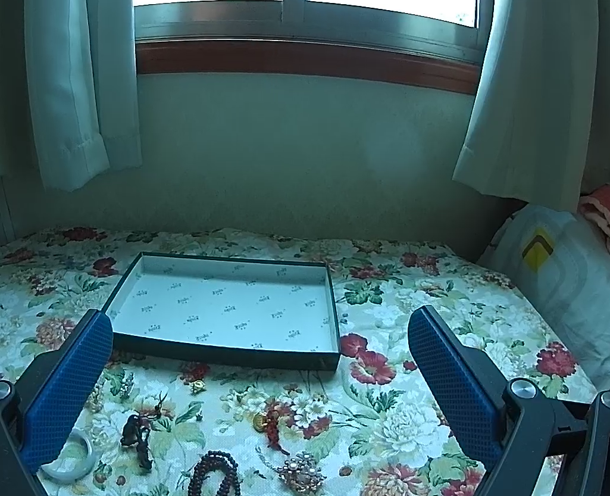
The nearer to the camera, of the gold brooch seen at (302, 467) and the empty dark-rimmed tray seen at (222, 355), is the gold brooch.
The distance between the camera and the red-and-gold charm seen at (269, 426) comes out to 36.8 cm.
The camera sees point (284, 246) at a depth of 74.7 cm.
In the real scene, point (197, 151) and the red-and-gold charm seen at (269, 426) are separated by 59.0 cm, point to point.
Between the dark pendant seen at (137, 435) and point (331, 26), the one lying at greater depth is point (331, 26).
